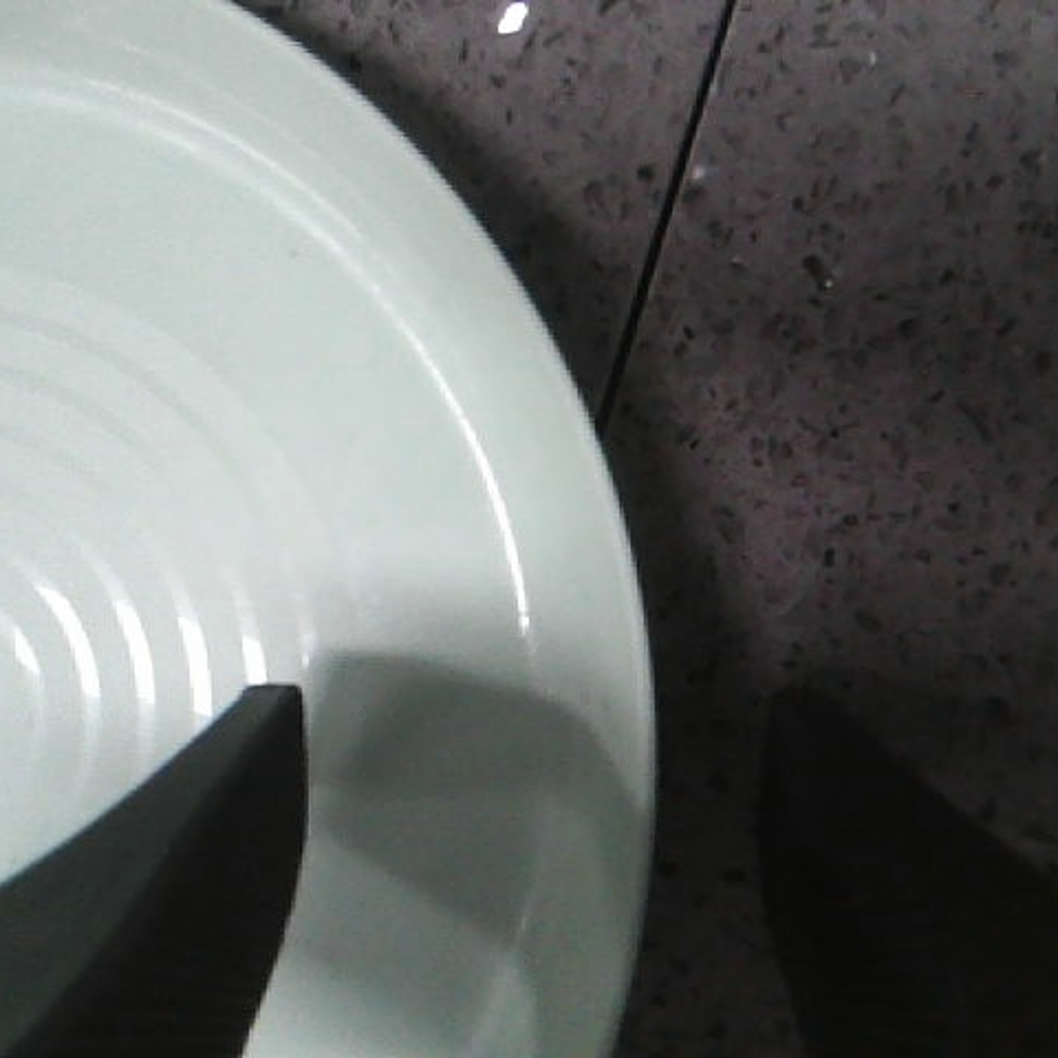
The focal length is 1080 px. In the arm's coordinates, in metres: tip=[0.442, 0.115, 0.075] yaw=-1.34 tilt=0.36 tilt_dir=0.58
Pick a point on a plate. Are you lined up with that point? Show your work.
Plate: at (212, 417)
Where the gripper would land: (541, 759)
Error right in the image ≈ -0.045 m
Error up in the image ≈ 0.038 m
Image right, in the arm's axes = (cos(yaw), sin(yaw)) = (cos(-1.34), sin(-1.34)) = (0.229, -0.973)
Image up, in the arm's axes = (-sin(yaw), cos(yaw)) = (0.973, 0.229)
Move = error right × image right + error up × image up = -0.045 × (0.229, -0.973) + 0.038 × (0.973, 0.229) = (0.027, 0.052) m
Target = tip + move = (0.442, 0.115) + (0.027, 0.052) = (0.469, 0.167) m
Distance to move = √(0.027² + 0.052²) = 0.059 m
Lined up (within 0.02 m)? 0.059 ≥ 0.02, so no
